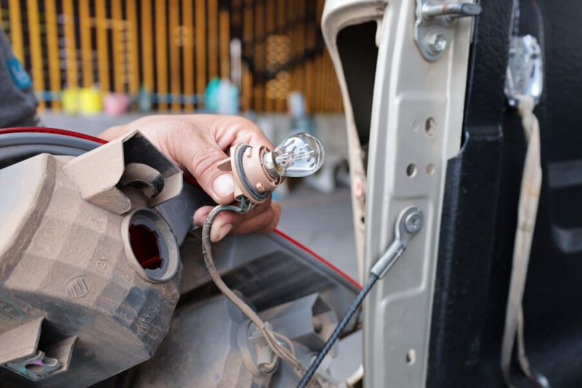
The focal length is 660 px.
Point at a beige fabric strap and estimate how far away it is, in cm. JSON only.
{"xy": [524, 257], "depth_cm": 50.3}
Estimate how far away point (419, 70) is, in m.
0.43
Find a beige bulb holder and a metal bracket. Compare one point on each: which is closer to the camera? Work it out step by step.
Beige bulb holder: pixel (250, 172), depth ≈ 36.6 cm
Metal bracket: pixel (524, 70), depth ≈ 49.4 cm
Depths: 36.6 < 49.4
Answer: beige bulb holder
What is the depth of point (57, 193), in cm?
32.6
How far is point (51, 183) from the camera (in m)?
0.32
